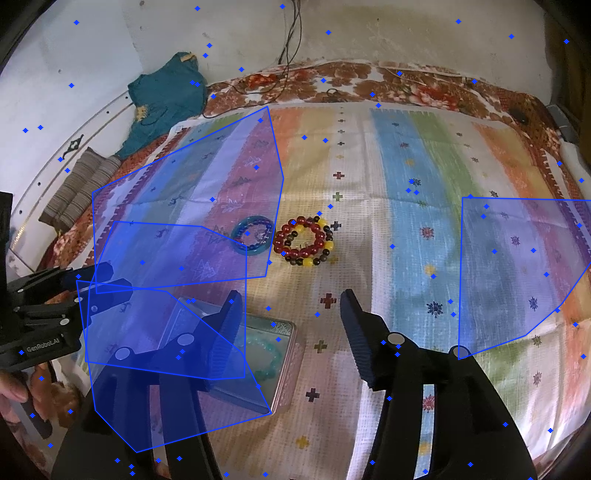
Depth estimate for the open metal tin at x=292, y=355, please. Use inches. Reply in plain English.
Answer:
That's 7.4 inches.
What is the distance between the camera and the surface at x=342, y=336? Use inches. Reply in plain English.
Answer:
It's roughly 9.2 inches from the lens.
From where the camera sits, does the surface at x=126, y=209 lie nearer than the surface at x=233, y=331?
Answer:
no
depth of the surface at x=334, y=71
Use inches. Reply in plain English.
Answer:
Its depth is about 27.1 inches.
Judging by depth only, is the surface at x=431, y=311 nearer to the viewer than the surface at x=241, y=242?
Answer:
yes
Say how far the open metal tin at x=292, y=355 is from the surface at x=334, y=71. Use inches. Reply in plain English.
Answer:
It comes to 36.3 inches.
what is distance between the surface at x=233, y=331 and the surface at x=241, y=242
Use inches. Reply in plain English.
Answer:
roughly 10.2 inches
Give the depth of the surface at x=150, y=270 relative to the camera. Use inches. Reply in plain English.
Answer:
It's about 13.5 inches away.
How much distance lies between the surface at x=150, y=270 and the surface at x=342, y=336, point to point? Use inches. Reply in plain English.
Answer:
About 13.1 inches, straight-line.
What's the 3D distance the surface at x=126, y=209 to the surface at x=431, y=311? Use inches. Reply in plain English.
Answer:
About 26.9 inches apart.
